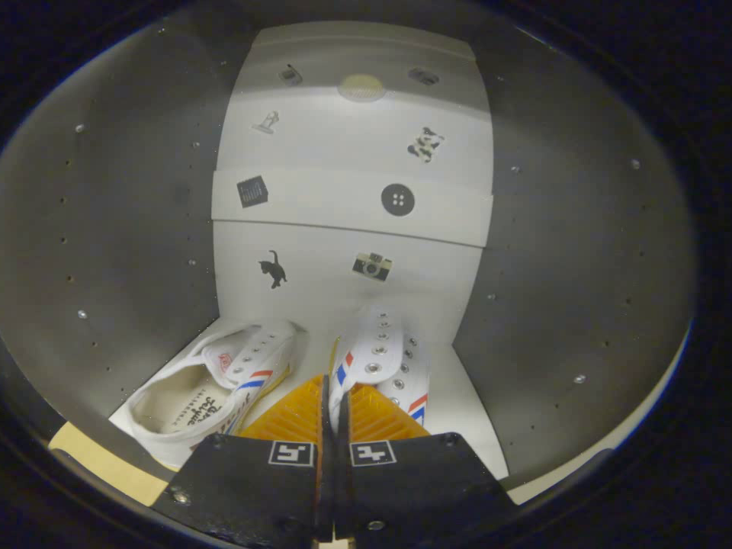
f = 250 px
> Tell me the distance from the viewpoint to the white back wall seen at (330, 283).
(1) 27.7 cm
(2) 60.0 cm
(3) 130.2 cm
(1)
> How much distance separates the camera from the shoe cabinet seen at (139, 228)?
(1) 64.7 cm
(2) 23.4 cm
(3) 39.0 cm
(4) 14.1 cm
(4)
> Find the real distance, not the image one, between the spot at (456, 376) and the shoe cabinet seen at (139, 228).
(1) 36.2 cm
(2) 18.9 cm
(1)
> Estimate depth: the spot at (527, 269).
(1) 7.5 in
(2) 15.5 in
(1)
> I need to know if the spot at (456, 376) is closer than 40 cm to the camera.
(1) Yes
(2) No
(1)
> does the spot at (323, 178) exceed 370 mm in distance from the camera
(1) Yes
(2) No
(2)
